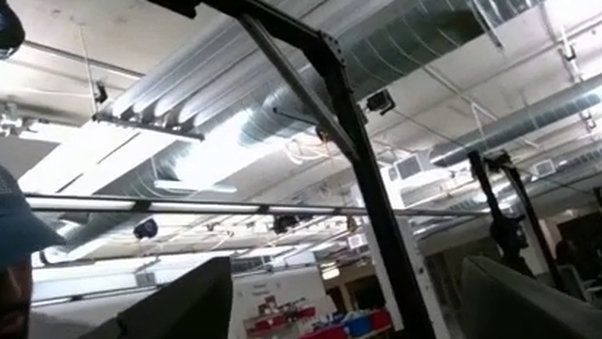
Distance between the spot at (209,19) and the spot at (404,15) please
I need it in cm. 102
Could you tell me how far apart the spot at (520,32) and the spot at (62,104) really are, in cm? 327
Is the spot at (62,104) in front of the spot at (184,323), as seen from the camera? No.
